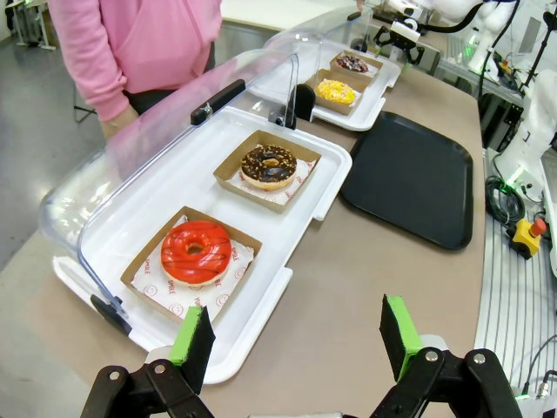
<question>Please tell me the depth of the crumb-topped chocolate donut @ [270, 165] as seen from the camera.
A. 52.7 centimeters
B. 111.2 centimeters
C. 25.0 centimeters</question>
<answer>A</answer>
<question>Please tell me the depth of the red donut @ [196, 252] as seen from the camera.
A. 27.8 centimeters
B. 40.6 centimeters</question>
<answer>B</answer>
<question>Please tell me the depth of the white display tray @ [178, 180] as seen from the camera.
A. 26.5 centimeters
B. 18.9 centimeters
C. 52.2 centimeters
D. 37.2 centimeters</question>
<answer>C</answer>
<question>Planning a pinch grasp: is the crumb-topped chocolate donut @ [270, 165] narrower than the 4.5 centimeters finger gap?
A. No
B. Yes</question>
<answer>A</answer>
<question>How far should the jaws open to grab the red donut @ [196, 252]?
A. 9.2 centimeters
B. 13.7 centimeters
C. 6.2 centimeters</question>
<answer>A</answer>
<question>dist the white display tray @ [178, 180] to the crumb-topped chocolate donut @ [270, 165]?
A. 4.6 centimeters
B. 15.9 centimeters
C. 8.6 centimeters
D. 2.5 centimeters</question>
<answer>B</answer>
